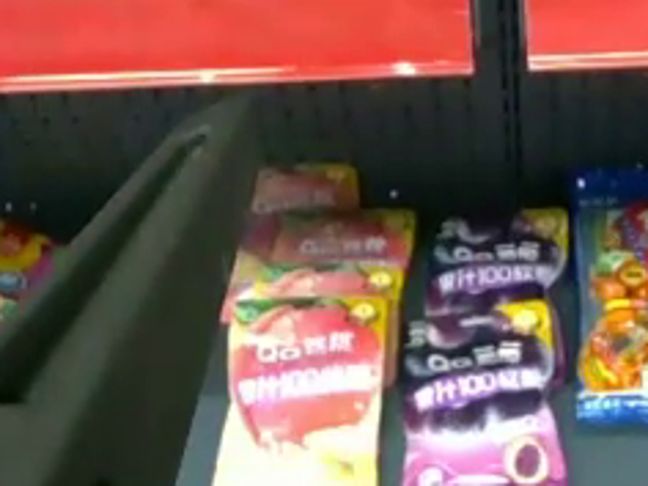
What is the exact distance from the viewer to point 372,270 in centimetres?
70.7

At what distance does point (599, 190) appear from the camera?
0.695 m

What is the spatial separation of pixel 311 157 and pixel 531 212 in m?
0.188

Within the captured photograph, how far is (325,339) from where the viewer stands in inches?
25.73

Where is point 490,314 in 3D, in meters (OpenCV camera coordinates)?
(0.125, 0.055, 0.667)

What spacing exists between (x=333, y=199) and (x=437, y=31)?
0.483 m

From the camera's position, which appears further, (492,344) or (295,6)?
(492,344)

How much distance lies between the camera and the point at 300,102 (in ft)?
2.369

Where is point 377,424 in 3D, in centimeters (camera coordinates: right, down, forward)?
(3.9, 12.2, 62.3)

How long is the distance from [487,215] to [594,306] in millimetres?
138

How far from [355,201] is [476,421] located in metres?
0.242

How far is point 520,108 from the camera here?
27.39 inches

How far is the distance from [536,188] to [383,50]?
484 mm

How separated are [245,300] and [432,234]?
0.160 metres

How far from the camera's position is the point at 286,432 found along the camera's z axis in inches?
24.77

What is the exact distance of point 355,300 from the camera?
67.1 cm

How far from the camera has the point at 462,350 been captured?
2.146ft

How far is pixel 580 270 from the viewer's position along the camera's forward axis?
65.3 centimetres

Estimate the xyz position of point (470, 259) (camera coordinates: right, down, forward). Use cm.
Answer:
(11.7, 1.4, 70.3)
